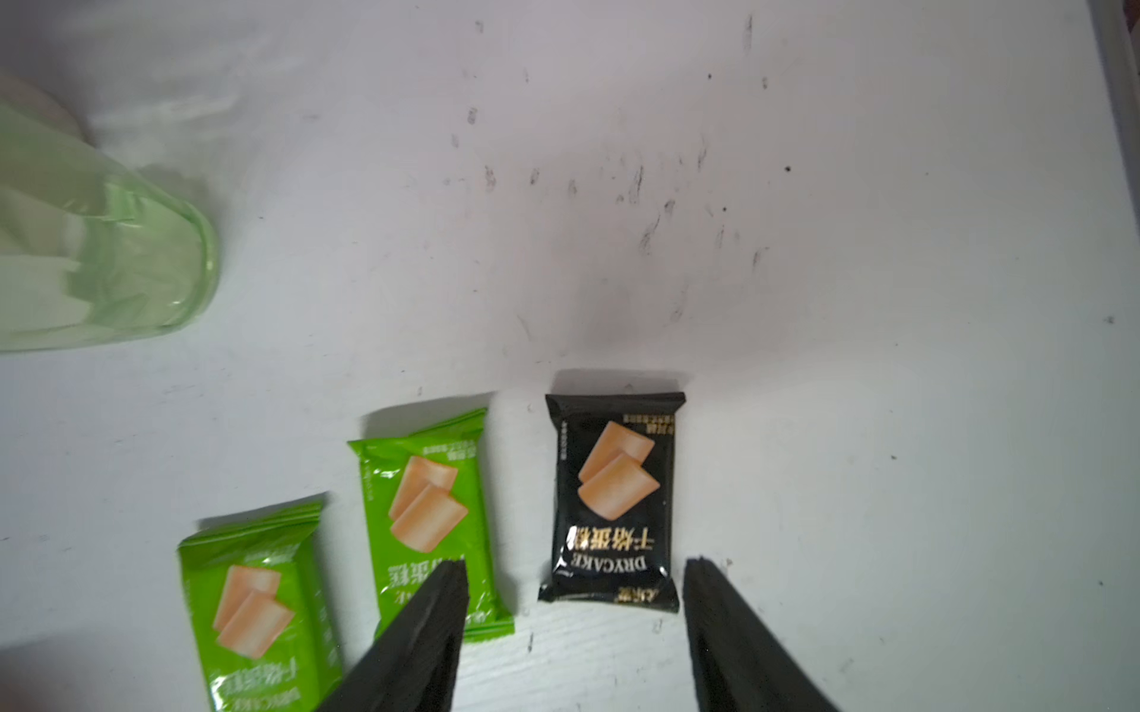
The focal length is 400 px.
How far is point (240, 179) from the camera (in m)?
0.160
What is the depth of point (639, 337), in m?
0.161
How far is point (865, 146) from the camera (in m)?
0.163
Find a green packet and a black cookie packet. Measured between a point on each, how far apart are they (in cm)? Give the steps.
Green packet: pixel (251, 579), depth ≈ 14.6 cm
Black cookie packet: pixel (615, 431), depth ≈ 14.6 cm
Gap across the image ≈ 14.3 cm
Depth gap = 14.6 - 14.6 = 0.0 cm
Straight-line distance = √(gap across the image² + depth gap²) = √(14.3² + 0.0²) = 14.3 cm
